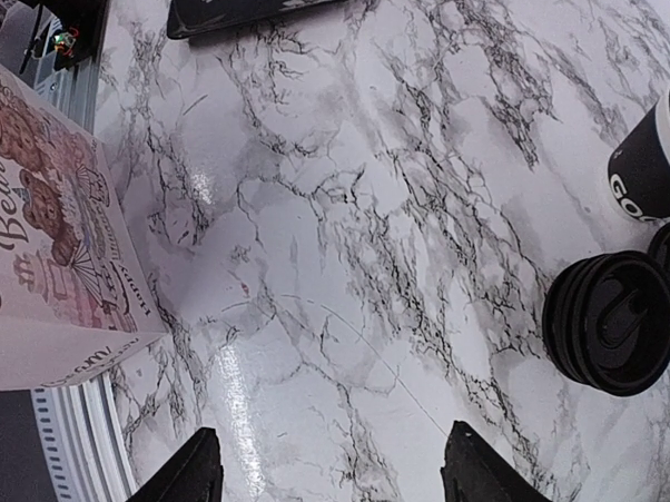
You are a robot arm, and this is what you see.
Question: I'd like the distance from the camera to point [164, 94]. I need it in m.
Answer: 0.325 m

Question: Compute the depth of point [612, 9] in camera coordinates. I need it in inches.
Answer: 11.2 in

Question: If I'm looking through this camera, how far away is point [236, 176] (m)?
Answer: 0.298 m

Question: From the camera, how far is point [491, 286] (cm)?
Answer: 25.9 cm

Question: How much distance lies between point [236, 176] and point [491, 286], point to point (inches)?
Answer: 8.4 in

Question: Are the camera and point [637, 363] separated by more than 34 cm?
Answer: no

